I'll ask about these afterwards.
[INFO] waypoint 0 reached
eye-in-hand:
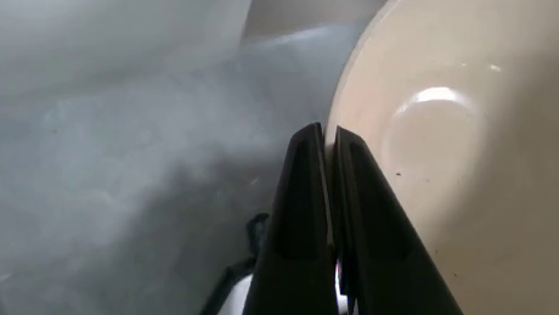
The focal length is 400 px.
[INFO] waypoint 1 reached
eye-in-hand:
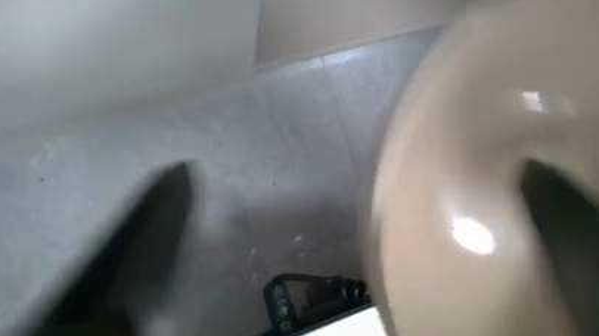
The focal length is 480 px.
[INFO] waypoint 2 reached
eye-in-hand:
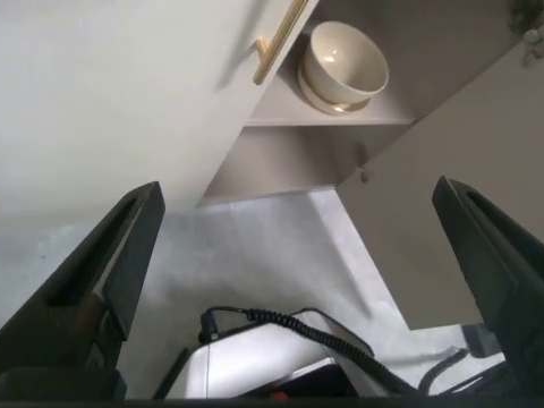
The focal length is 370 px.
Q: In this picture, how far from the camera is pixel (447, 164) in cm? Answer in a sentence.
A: From where the picture was taken, pixel (447, 164) is about 67.8 cm away.
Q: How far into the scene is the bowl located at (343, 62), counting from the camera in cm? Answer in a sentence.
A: The distance from the camera to the bowl located at (343, 62) is 65.1 cm.
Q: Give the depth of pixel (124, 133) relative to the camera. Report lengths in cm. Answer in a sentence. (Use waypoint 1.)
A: The camera sees pixel (124, 133) at a depth of 66.8 cm.
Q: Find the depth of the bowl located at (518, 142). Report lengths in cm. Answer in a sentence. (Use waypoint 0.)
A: The distance between the lens and the bowl located at (518, 142) is 17.2 cm.
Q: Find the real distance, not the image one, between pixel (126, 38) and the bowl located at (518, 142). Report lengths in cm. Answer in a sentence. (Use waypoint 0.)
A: The straight-line distance between pixel (126, 38) and the bowl located at (518, 142) is 33.5 cm.
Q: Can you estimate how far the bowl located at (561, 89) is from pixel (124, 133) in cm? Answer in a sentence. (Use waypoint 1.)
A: Taking depth into account, pixel (124, 133) and the bowl located at (561, 89) are 59.6 cm apart.
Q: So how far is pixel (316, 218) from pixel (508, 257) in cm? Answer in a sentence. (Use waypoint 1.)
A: Measured in 3D, the distance from pixel (316, 218) to pixel (508, 257) is 50.6 cm.
